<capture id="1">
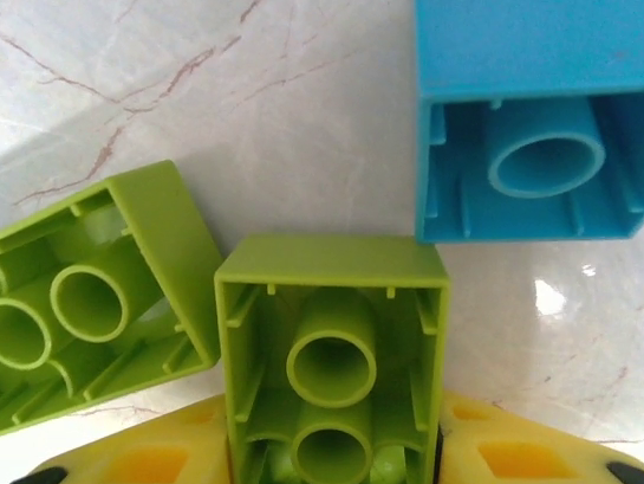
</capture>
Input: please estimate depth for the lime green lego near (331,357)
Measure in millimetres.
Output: Approx. 76 mm.
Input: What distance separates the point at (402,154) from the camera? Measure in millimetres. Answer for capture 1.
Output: Approx. 78 mm.
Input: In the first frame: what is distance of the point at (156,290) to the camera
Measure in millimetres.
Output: Approx. 79 mm.
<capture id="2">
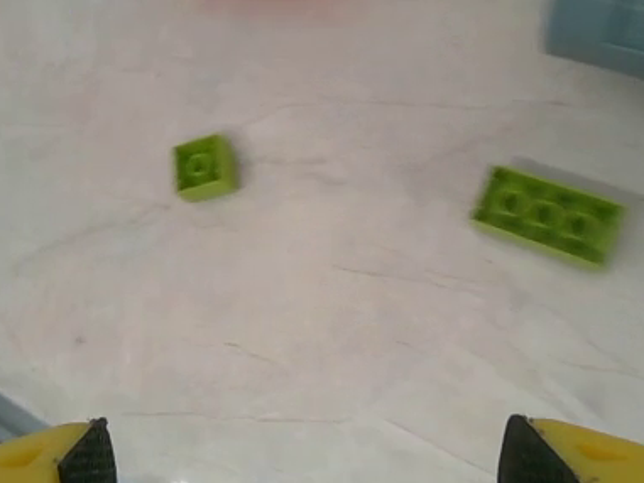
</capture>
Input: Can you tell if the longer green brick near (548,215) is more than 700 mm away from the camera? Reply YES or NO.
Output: NO.
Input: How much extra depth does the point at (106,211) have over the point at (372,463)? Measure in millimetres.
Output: Approx. 91 mm.
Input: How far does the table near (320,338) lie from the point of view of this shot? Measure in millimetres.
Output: Approx. 361 mm.
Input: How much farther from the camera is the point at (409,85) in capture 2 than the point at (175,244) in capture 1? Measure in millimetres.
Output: 307 mm.
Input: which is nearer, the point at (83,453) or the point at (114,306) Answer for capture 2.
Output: The point at (83,453).
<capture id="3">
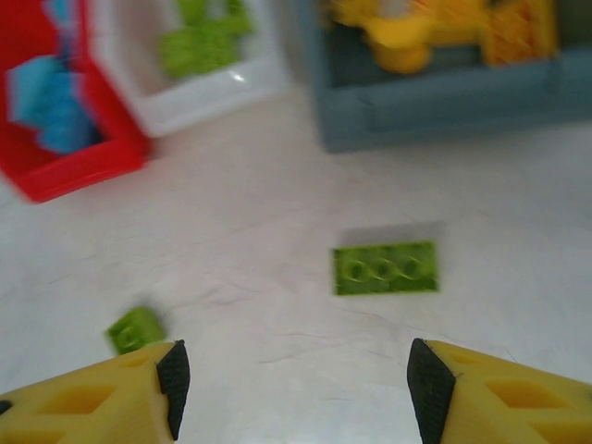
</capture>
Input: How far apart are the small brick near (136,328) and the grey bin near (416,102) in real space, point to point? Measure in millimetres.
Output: Approx. 248 mm.
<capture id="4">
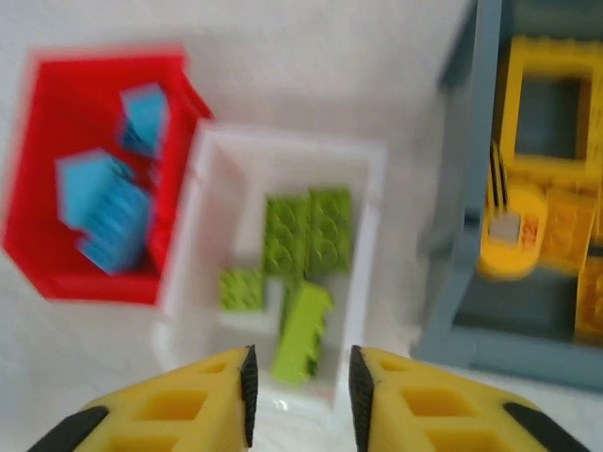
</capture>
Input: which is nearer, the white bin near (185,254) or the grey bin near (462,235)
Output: The grey bin.
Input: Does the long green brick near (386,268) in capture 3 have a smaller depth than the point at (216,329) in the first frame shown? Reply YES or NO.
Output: NO.
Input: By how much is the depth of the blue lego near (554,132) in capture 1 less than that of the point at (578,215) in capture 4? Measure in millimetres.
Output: 192 mm.
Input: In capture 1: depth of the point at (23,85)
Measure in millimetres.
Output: Approx. 85 mm.
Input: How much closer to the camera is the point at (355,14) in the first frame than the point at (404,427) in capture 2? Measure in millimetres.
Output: 263 mm.
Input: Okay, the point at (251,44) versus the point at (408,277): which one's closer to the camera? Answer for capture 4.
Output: The point at (408,277).
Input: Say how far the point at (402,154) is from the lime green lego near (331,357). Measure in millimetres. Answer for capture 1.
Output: Approx. 36 mm.
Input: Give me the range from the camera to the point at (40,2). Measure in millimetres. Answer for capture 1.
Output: Approx. 80 mm.
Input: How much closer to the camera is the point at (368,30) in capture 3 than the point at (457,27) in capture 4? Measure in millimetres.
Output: 70 mm.
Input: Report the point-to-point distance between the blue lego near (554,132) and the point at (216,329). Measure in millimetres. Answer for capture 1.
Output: Approx. 56 mm.
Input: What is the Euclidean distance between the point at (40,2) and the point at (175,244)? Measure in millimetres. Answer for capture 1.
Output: Approx. 50 mm.
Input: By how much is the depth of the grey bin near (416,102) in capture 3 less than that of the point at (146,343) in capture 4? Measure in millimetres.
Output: 100 mm.
